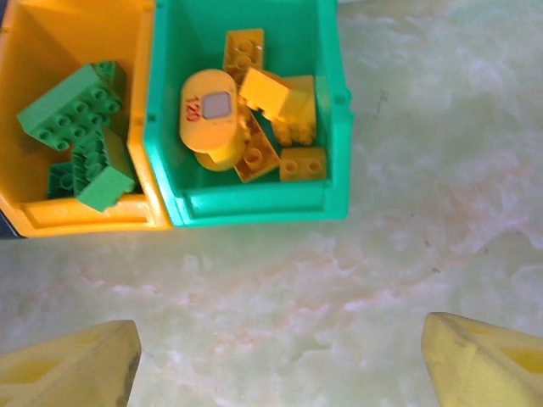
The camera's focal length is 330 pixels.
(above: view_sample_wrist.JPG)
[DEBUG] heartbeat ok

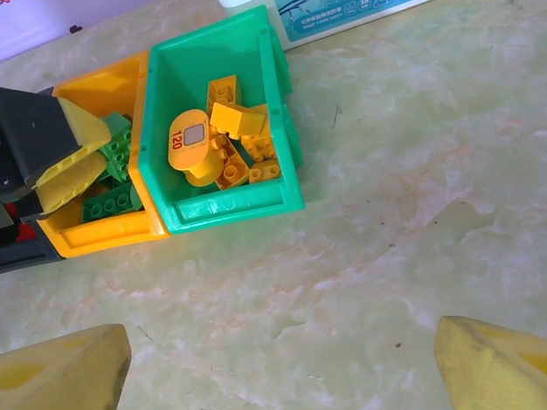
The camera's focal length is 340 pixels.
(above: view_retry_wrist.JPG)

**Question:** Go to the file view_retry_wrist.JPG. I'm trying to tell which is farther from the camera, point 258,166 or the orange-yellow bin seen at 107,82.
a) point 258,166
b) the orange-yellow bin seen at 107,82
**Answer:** b

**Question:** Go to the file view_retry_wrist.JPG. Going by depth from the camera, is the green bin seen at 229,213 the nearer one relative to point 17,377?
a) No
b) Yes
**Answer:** a

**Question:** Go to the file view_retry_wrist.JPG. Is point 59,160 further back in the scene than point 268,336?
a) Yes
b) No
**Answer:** b

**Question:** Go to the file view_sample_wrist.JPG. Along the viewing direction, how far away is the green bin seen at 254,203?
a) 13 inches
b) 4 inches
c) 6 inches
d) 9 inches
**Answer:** d

